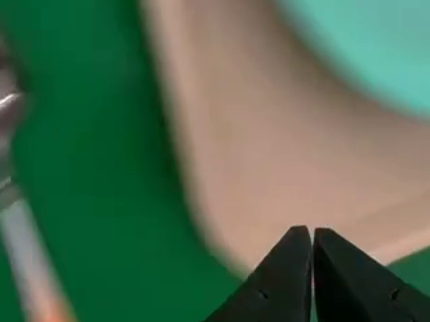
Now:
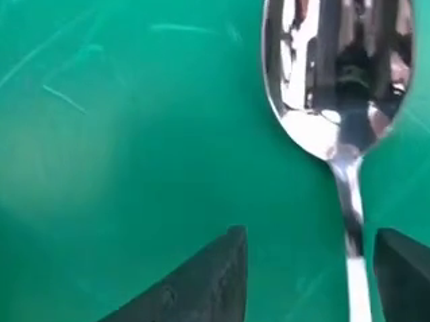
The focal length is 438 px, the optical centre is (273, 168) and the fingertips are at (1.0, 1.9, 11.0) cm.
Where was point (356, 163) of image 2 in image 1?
[4, 140]
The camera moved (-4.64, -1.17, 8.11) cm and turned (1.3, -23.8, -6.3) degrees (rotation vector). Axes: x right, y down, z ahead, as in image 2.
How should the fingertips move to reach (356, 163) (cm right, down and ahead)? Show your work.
Same point in image 1: (4, 140)
Lens distortion: small
Without the rotation = (4, 140) rotated by (-1.3, 23.8, 6.3) degrees = (217, 137)
Parallax in x = 217 - 356 = -139 px
Pixels from centre = 217 - 273 = -56 px
Depth = (focal length * move right - pixels from centre * move ahead) / parallax = (438 * (-4.64) - (-56) * 8.11) / (-139) = (-2032.32 - (-454.16)) / (-139) = -1578.16 / (-139) = 11.4 cm
Right of the camera = (x - centre x) * depth / focal length = (356 - 273) * 11.4 / 438 = 2.2 cm
Down from the camera = (y - centre y) * depth / focal length = (163 - 168) * 11.4 / 438 = -0.1 cm
Offset = (right, down, depth) - fingertips = (2.2, -0.1, 11.4) - (1.0, 1.9, 11.0) = (1.2, -2.0, 0.4) cm
Is that point where the fingertips would close? maybe
